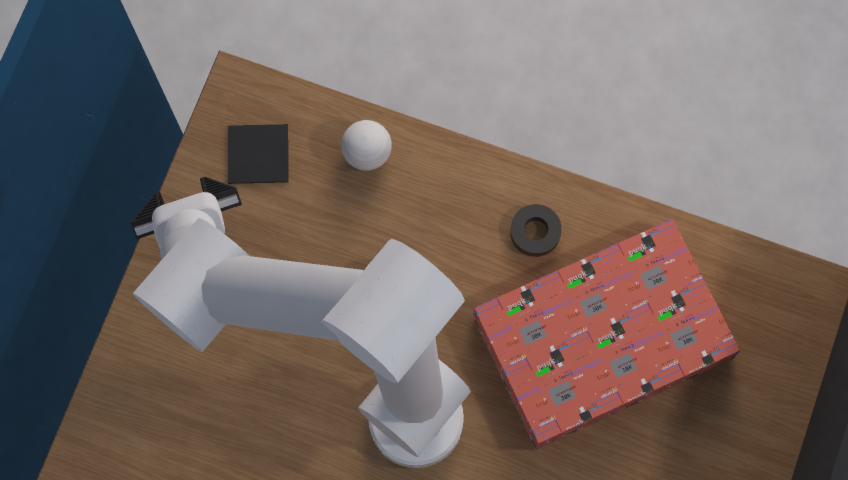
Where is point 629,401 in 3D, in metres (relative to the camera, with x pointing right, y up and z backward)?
(0.258, -0.203, -2.105)

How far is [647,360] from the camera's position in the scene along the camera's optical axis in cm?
211.8

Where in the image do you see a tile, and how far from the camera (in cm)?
(258, 154), 224.8 cm

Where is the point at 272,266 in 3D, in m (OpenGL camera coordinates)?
(-0.146, -0.026, -1.616)

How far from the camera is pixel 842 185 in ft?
10.09

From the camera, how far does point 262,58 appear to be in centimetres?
314.8

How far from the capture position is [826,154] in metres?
3.09

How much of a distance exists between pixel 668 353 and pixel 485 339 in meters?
0.23

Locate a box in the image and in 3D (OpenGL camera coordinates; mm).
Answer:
[604,333], at (229, -119, -2127)

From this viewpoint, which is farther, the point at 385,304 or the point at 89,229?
the point at 89,229

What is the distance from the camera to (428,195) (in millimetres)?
2237

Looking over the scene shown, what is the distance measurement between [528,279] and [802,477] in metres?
0.43

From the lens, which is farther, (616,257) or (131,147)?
(131,147)

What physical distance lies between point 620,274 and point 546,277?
0.10 meters

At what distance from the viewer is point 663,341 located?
2124 millimetres

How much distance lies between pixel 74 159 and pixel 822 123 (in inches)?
57.36

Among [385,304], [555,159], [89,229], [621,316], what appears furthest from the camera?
[555,159]

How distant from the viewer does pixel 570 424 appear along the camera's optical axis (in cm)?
209.8

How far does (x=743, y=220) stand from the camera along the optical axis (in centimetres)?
305.9
